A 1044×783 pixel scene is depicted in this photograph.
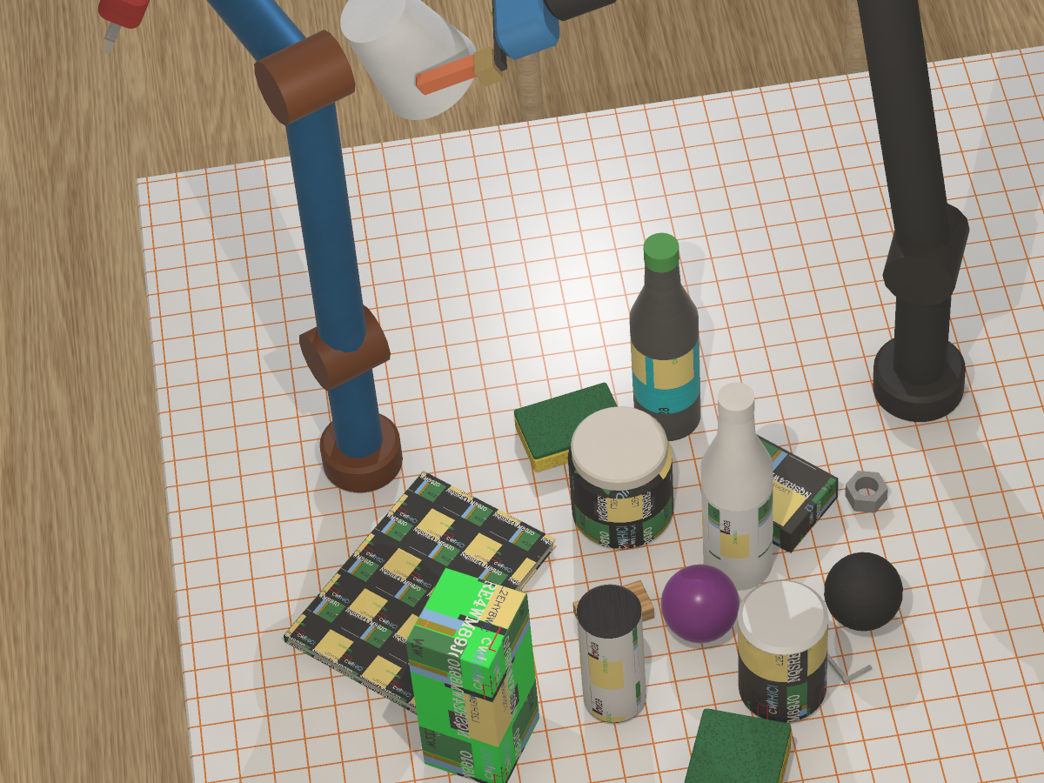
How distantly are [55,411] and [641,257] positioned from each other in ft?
3.40

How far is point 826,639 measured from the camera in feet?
8.70

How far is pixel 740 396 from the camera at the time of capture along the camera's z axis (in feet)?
8.63

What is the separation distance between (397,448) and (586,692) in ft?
1.02

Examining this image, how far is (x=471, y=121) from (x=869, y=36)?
1550 millimetres

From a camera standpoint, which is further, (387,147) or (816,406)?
(387,147)

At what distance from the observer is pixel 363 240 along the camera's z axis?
3.07 metres

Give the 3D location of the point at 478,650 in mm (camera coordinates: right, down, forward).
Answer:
(-34, 204, 2548)

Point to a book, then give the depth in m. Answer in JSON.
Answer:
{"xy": [404, 577], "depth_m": 2.808}

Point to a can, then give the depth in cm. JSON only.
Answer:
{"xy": [782, 651], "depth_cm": 262.1}

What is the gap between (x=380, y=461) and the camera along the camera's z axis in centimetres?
285.9

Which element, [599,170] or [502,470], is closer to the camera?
[502,470]

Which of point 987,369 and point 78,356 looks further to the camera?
point 78,356

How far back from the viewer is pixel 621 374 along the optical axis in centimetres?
294.9

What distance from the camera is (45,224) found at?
157.68 inches

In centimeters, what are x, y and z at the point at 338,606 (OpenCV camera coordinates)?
(-15.8, 18.6, 279.2)

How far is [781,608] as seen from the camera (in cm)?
264.4

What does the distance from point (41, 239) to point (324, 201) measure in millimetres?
1462

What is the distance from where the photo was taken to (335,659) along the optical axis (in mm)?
2758
